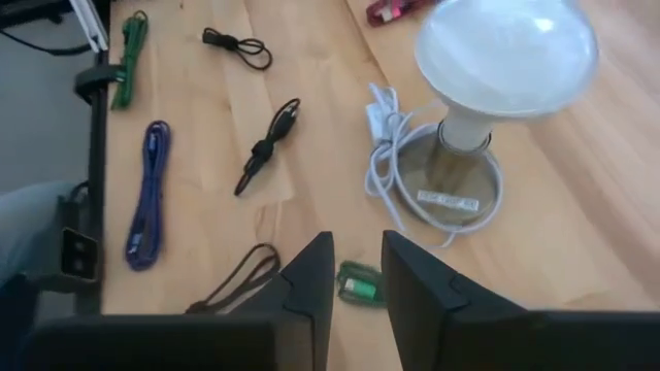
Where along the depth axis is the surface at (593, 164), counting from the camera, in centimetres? The depth is 32.5 cm.
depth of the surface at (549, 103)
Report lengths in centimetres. 16.5 cm, roughly.
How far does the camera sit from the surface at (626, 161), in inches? Somewhere near 12.8 in.
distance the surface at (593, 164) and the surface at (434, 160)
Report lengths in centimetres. The distance is about 17.2 cm.
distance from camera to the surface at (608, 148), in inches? Depth: 13.0 in.
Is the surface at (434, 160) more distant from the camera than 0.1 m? Yes
